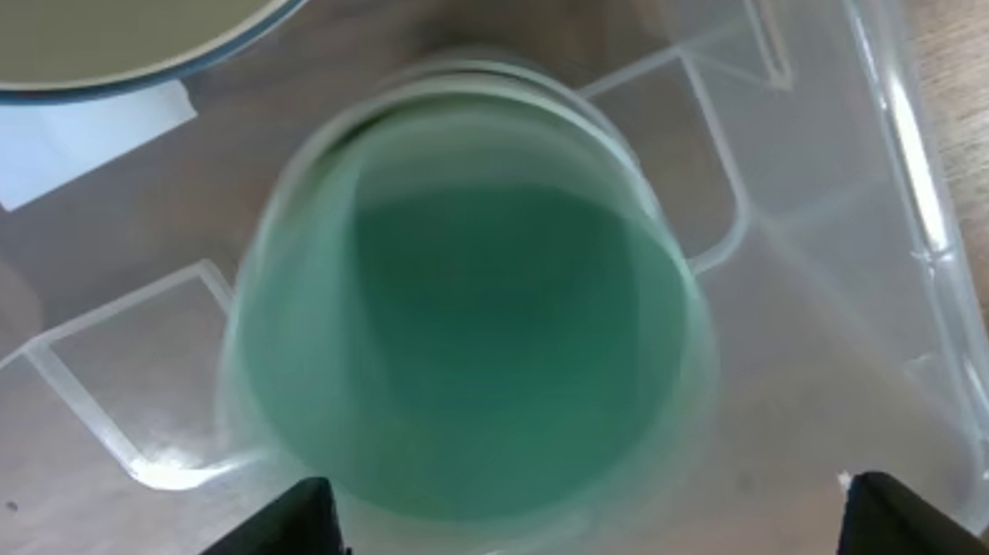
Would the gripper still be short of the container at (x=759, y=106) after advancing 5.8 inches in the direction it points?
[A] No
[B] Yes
B
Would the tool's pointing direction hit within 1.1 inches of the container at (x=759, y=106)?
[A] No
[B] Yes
A
